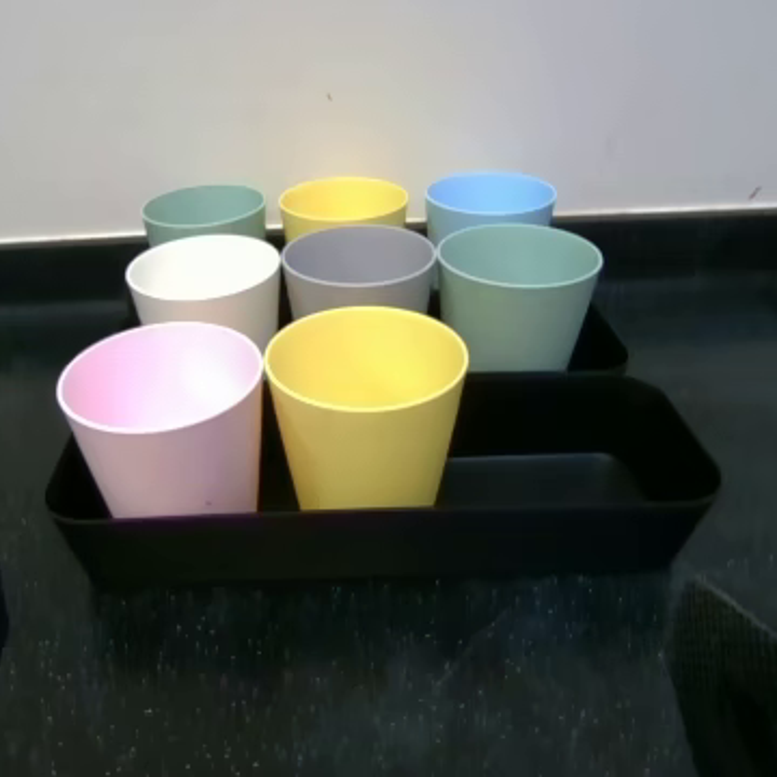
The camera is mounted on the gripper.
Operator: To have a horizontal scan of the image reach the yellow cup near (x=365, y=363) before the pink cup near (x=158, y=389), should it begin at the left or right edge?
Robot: right
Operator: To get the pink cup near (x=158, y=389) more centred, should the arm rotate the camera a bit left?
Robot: yes
